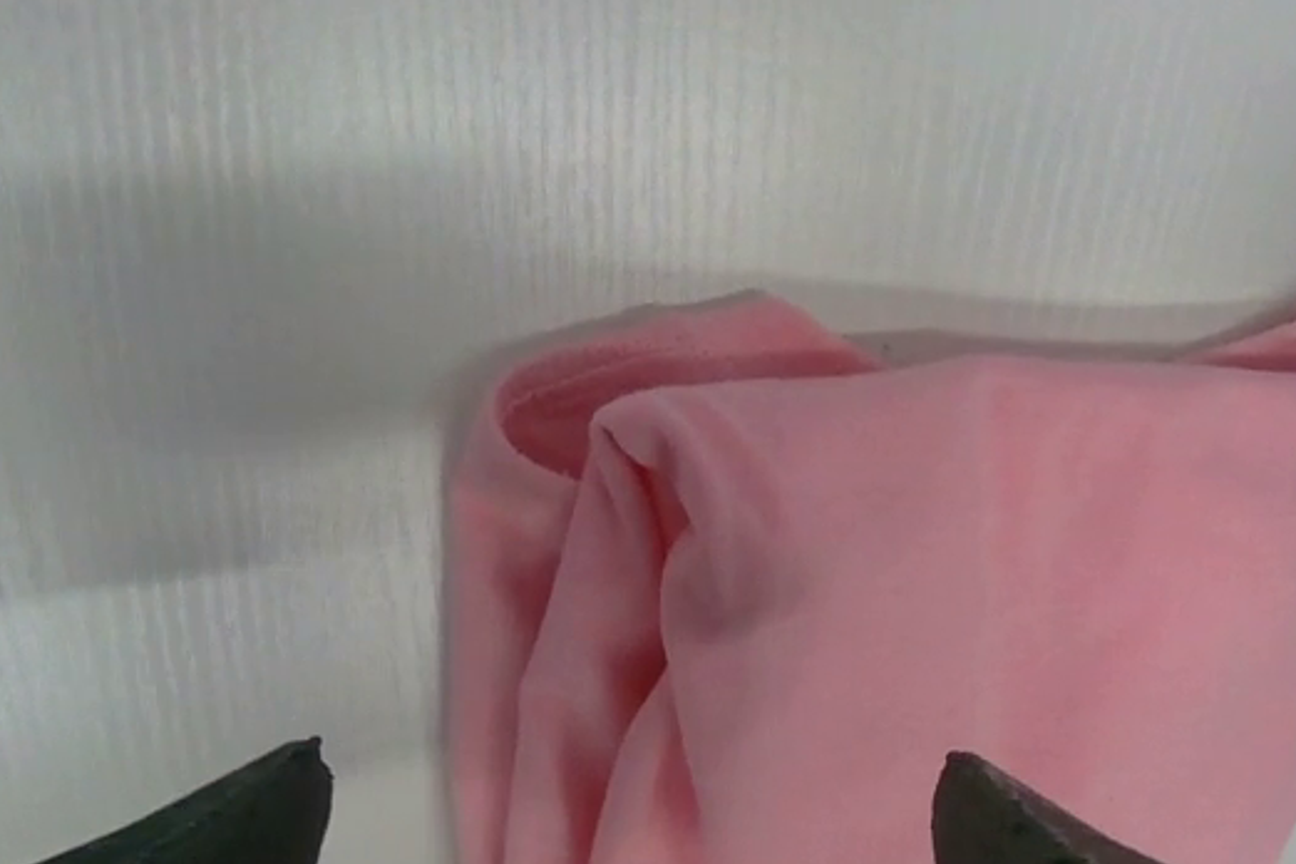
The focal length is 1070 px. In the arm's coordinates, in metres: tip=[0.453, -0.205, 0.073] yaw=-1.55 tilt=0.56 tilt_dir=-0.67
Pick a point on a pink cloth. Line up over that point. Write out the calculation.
Pink cloth: pixel (830, 569)
Going straight down, the gripper lands at: (552, 644)
Error right in the picture ≈ 0.045 m
Error up in the picture ≈ 0.013 m
Picture right, in the arm's axes = (cos(yaw), sin(yaw)) = (cos(-1.55), sin(-1.55)) = (0.021, -1.000)
Picture up, in the arm's axes = (-sin(yaw), cos(yaw)) = (1.000, 0.021)
Move = error right · picture right + error up · picture up = 0.045 · (0.021, -1.000) + 0.013 · (1.000, 0.021) = (0.014, -0.045) m
New position = tip + move = (0.453, -0.205) + (0.014, -0.045) = (0.467, -0.250) m
Length of the move = √(0.014² + (-0.045)²) = 0.047 m
Lined up before moving (within 0.02 m)? 0.047 ≥ 0.02, so no
